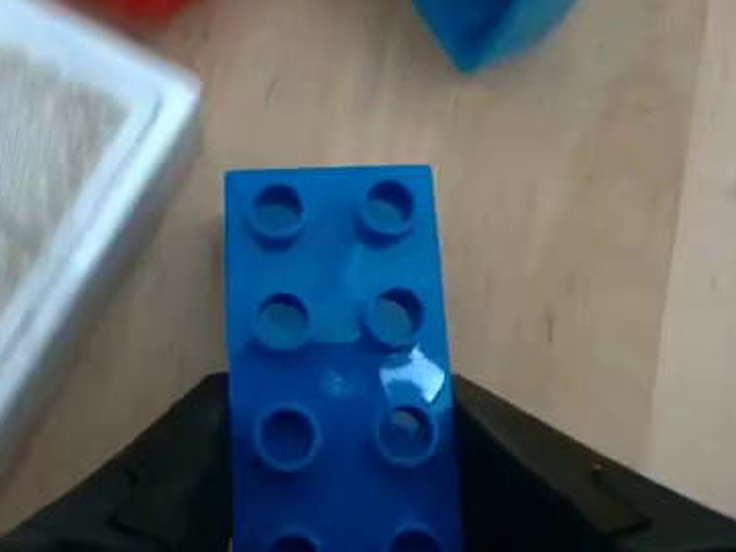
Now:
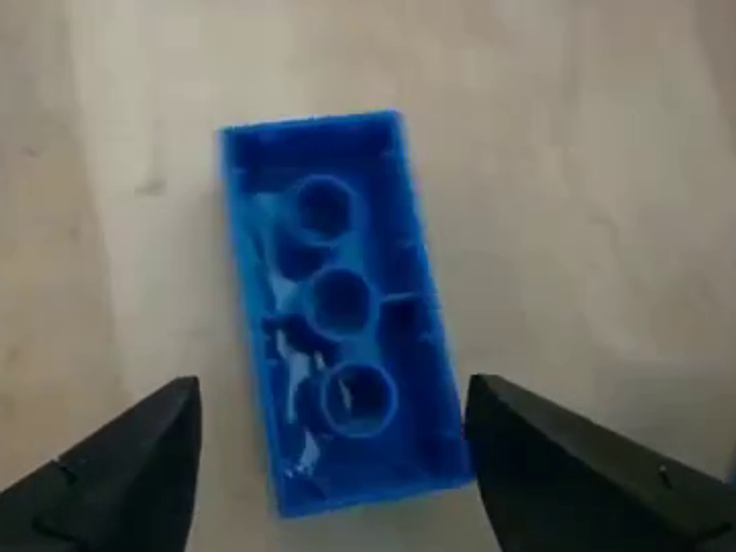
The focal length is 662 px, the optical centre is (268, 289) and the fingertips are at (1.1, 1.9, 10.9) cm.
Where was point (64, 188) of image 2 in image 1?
[659, 153]
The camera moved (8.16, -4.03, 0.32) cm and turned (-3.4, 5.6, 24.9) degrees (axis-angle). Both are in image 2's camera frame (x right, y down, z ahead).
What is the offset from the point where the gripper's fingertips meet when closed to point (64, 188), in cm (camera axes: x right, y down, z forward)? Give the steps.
In image 1: (659, 153)
Lens distortion: small
Without the rotation = (659, 153) rotated by (3.4, -5.6, -24.9) degrees = (488, -16)
Shift in x = 488 - 64 = 424 px
Pixels from centre = 488 - 268 = 220 px
Depth = (focal length * move right - pixels from centre * move ahead) / shift = (662 * 8.16 - 220 * 0.32) / 424 = (5401.92 - 70.4) / 424 = 5331.52 / 424 = 12.6 cm
Right of the camera = (x - centre x) * depth / focal length = (64 - 268) * 12.6 / 662 = -3.9 cm
Down from the camera = (y - centre y) * depth / focal length = (188 - 289) * 12.6 / 662 = -1.9 cm
Offset = (right, down, depth) - fingertips = (-3.9, -1.9, 12.6) - (1.1, 1.9, 10.9) = (-5.0, -3.8, 1.7) cm
Between the fingers? no
